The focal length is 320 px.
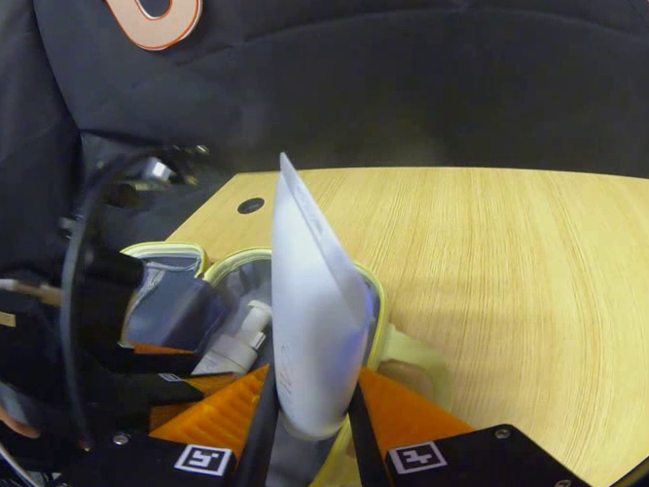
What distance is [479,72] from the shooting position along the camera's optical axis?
34.9cm

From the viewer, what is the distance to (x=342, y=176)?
0.59 metres

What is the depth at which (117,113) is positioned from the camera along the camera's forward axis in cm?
60.3

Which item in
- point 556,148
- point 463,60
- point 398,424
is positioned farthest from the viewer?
point 556,148

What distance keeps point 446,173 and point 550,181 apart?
0.607 feet

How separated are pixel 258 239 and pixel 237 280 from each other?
167 millimetres

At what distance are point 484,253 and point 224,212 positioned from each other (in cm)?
46.1

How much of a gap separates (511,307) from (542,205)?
8.21 inches

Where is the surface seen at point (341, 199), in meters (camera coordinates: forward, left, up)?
(0.531, -0.029, 0.084)

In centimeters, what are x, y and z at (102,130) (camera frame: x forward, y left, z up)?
(66.3, 58.4, 35.6)

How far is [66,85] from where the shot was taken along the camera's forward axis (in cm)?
53.4

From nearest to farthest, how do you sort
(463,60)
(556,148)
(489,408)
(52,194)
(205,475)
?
1. (205,475)
2. (489,408)
3. (463,60)
4. (556,148)
5. (52,194)

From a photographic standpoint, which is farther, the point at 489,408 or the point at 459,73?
the point at 459,73

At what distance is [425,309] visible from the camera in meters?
0.33

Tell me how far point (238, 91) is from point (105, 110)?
40.4cm

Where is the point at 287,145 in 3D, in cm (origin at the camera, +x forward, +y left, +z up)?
(59.9, 6.9, 21.8)

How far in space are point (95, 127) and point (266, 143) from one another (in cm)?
51.6

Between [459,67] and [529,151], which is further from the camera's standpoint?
[529,151]

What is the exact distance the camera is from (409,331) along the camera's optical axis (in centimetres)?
31.2

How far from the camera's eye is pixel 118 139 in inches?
27.15

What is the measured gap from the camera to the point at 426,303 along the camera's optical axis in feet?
1.08

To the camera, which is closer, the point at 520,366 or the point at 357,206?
the point at 520,366

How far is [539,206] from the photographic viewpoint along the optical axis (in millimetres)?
386
